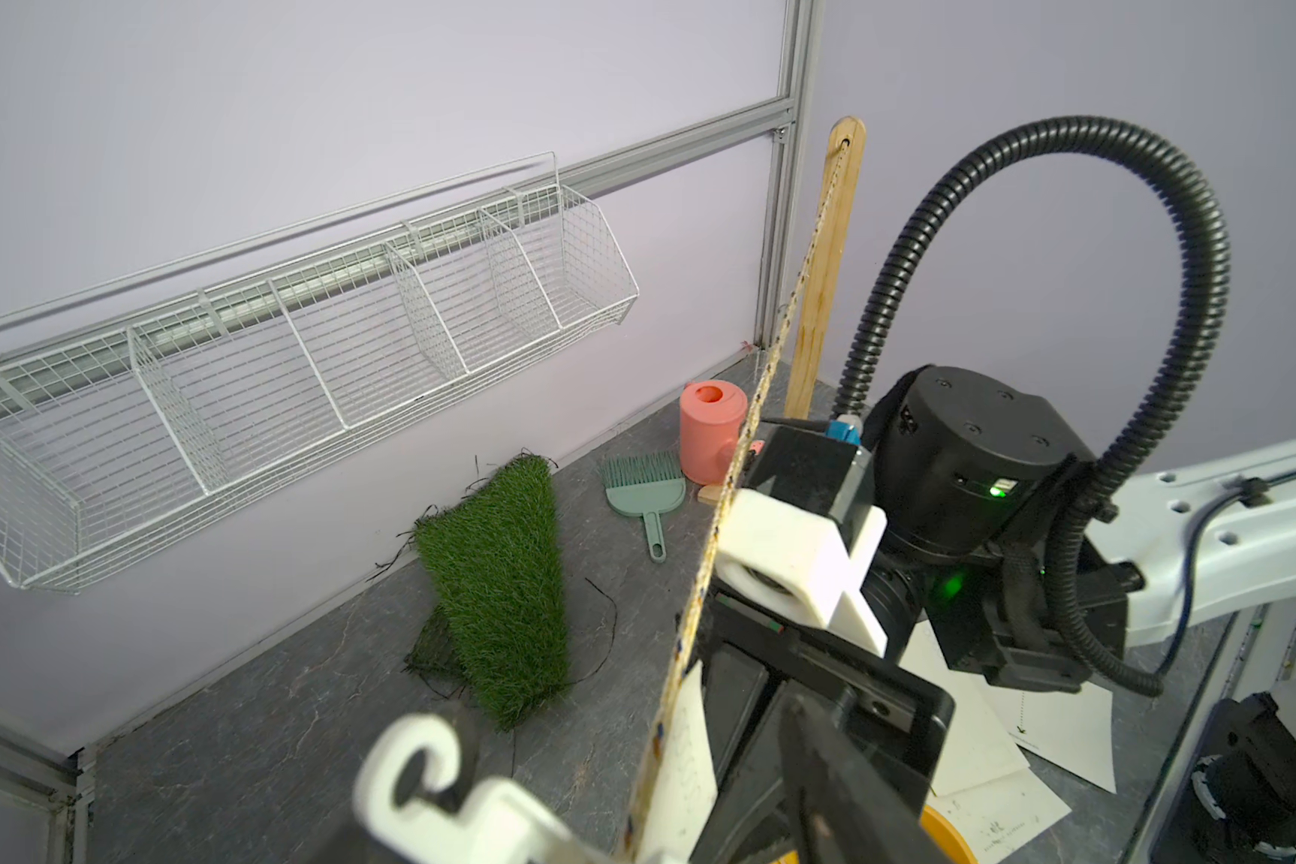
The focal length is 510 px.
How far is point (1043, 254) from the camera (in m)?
0.618
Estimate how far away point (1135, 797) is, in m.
0.454
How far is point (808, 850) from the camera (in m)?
0.067
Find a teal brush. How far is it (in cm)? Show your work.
Position in the image: (645, 486)
Endpoints: (622, 514), (685, 494)
Size in pixels = sqrt((685 - 622)**2 + (514 - 494)**2) = 66 px
Real size ~ 9.7 cm
Distance = focal length * real size / size in pixels = 510 * 9.7 / 66 = 75.0 cm
